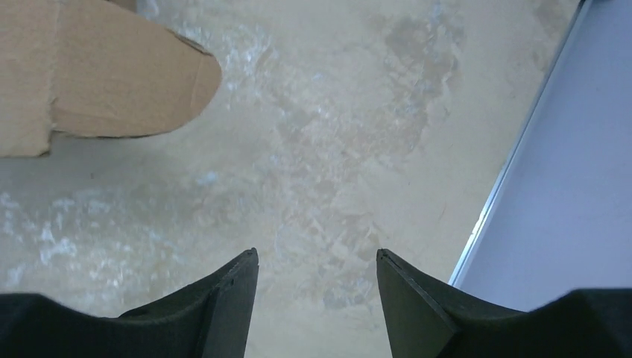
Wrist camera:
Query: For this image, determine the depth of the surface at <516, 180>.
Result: 36.1 cm
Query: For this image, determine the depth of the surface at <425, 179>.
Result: 30.8 cm
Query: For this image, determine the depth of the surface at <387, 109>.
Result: 28.8 cm
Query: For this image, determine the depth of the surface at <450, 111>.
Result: 31.4 cm
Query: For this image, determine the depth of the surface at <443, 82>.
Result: 30.9 cm
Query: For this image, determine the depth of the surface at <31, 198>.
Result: 19.8 cm
